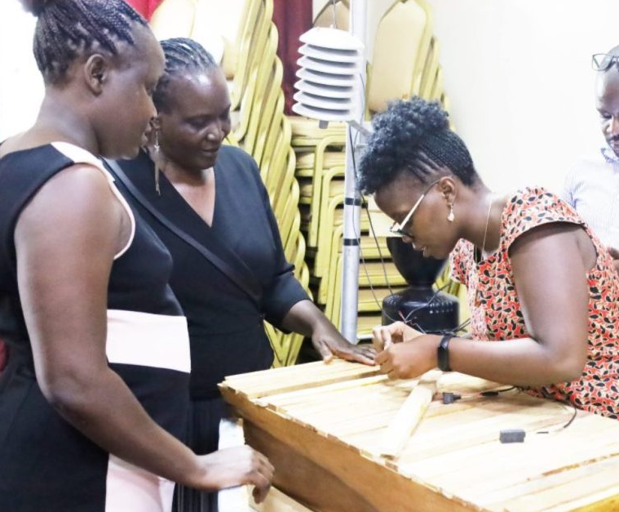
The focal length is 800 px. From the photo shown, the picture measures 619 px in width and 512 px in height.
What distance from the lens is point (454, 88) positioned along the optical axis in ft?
12.9

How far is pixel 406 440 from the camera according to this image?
989 millimetres

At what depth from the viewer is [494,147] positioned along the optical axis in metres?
3.68

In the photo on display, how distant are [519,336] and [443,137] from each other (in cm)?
37

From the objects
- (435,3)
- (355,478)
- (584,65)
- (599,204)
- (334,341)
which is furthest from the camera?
(435,3)

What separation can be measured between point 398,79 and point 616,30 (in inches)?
44.0

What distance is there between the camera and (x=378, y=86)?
393 cm

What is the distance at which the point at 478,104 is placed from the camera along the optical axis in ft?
12.4

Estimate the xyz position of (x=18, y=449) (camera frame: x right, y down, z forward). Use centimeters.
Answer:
(-41, 27, 114)

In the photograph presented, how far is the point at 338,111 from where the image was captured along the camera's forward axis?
6.86 feet

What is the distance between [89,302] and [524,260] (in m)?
0.63

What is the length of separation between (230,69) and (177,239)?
1952 millimetres

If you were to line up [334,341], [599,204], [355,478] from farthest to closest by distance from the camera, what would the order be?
[599,204]
[334,341]
[355,478]

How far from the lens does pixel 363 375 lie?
1376 millimetres

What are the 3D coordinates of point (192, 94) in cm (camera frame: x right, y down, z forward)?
(-24, -33, 166)

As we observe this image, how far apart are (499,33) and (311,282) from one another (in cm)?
141

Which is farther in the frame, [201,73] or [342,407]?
[201,73]

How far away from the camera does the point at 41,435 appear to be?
1128 mm

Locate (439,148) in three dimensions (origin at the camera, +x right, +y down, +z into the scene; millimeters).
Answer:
(224, -186, 1382)

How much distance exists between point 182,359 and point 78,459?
205 mm

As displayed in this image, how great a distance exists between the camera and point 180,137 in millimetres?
1668

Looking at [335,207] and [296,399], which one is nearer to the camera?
[296,399]

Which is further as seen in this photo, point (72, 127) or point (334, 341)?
point (334, 341)
